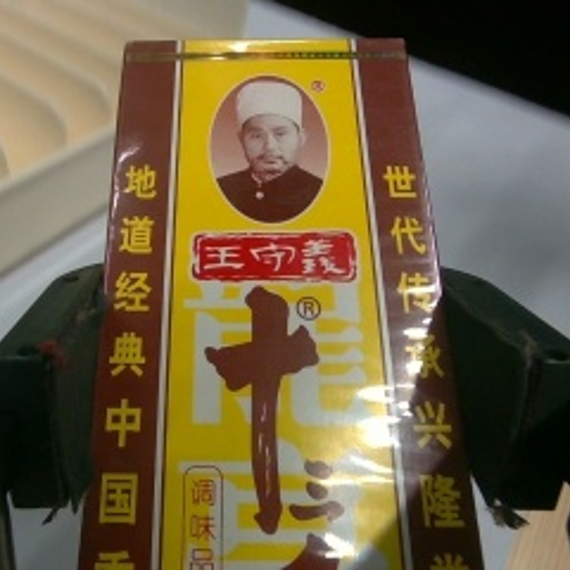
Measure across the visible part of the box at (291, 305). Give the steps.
Actual span ~ 5.1 cm
Endpoints: (108, 305), (438, 305)
Apparent span = 438 - 108 = 330 px
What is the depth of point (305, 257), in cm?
8.3
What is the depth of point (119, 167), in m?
0.090
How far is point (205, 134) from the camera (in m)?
0.092
